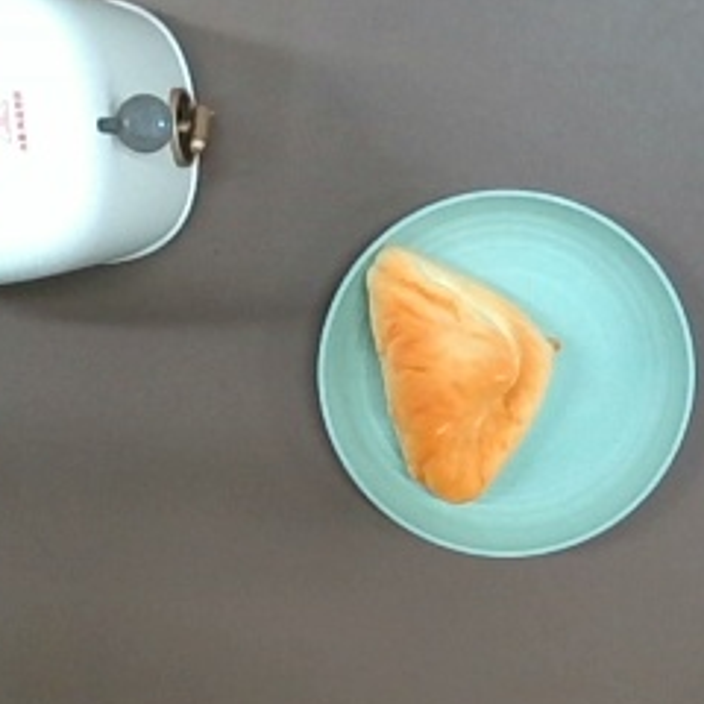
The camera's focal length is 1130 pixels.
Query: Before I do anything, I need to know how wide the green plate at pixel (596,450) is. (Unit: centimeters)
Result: approximately 20.2 centimeters
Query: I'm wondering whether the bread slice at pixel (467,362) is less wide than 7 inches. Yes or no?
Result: yes
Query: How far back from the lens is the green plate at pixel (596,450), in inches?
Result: approximately 24.5 inches
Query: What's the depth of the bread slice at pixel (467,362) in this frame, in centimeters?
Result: approximately 57.5 centimeters
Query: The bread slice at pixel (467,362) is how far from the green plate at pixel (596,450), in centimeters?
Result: approximately 9.9 centimeters
